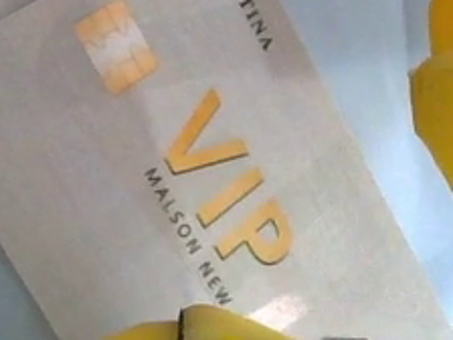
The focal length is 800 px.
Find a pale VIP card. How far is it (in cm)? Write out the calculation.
Position in the image: (142, 132)
Edge pixels: (38, 305), (349, 135)
Size in pixels = √((349 − 38)² + (305 − 135)²) = 354 px
True size ≈ 5.1 cm
Distance from the camera = focal length × true size ÷ size in pixels = 800 × 5.1 ÷ 354 = 11.5 cm
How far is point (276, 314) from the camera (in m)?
0.11
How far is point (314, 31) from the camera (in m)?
0.13
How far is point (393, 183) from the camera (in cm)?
12.5
